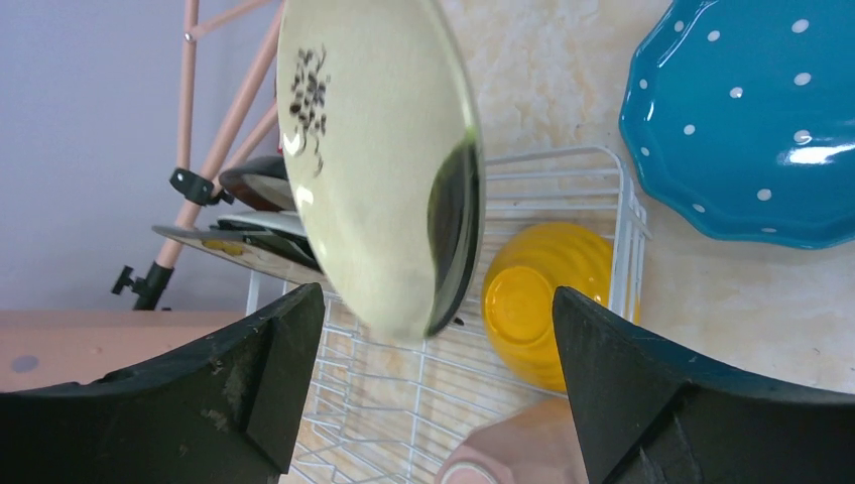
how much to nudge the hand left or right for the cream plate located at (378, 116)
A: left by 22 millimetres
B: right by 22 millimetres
A: left by 22 millimetres

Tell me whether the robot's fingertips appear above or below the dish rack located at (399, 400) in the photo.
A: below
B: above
B: above

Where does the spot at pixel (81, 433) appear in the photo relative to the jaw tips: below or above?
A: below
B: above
A: below

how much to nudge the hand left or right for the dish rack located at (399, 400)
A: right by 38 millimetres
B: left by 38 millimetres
B: left by 38 millimetres

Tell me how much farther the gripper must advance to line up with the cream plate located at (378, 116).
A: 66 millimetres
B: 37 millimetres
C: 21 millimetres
A: 66 millimetres

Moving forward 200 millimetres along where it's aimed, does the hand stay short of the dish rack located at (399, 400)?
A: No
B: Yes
A: No

